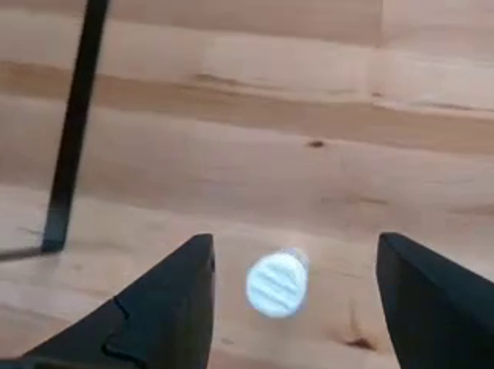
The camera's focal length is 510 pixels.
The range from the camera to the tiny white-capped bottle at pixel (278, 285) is 0.226 metres.
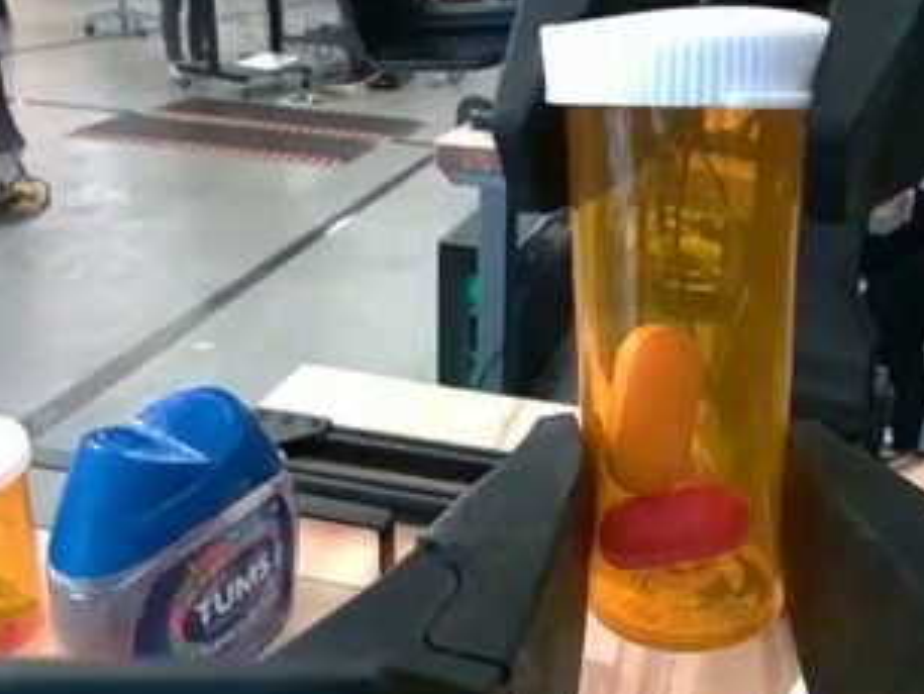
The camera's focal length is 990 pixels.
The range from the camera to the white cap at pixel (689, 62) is 0.086 metres.
